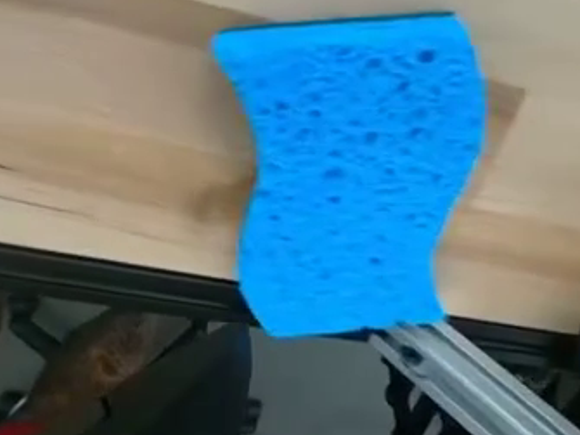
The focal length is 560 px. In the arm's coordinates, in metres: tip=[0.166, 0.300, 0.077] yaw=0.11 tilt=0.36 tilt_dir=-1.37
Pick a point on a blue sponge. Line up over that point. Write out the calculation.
Blue sponge: pixel (347, 168)
Spot straight below the gripper: (399, 148)
Gap right in the image ~ -0.015 m
Gap up in the image ~ -0.006 m
Image right, in the arm's axes = (cos(yaw), sin(yaw)) = (cos(0.11), sin(0.11)) = (0.994, 0.110)
Image up, in the arm's axes = (-sin(yaw), cos(yaw)) = (-0.110, 0.994)
Move = gap right * image right + gap up * image up = -0.015 * (0.994, 0.110) + (-0.006) * (-0.110, 0.994) = (-0.014, -0.008) m
Goal = tip + move = (0.166, 0.300) + (-0.014, -0.008) = (0.152, 0.292) m
Distance to move = sqrt((-0.014)**2 + (-0.008)**2) = 0.016 m
Already lined up (within 0.02 m)? 0.016 < 0.02, so yes
